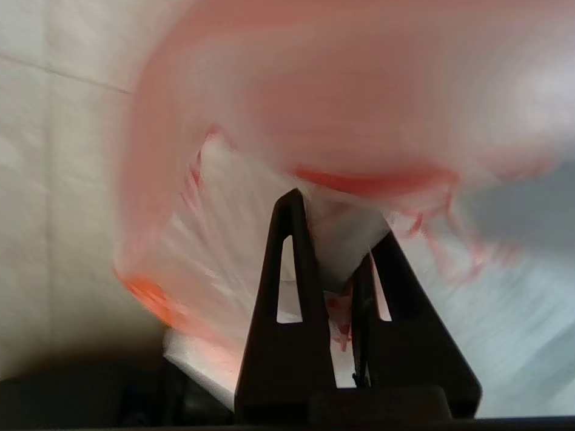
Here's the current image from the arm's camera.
**Is pixel x=176, y=98 at less than 20 centimetres from the camera? True or false?**
false

**pixel x=28, y=329 vs pixel x=106, y=86, which is further away**
pixel x=28, y=329

**Quick one: depth of pixel x=190, y=46?**
32.9 centimetres

**How far is pixel x=134, y=96 away from pixel x=190, y=46?**
6.7 centimetres

**What's the distance to pixel x=134, y=96 from the camera position?**
34.9 centimetres

**How far is pixel x=94, y=178 from where the picture was taken?**
39.4 centimetres

**Along the viewing direction, how far away is pixel x=57, y=208?**
40.9 centimetres

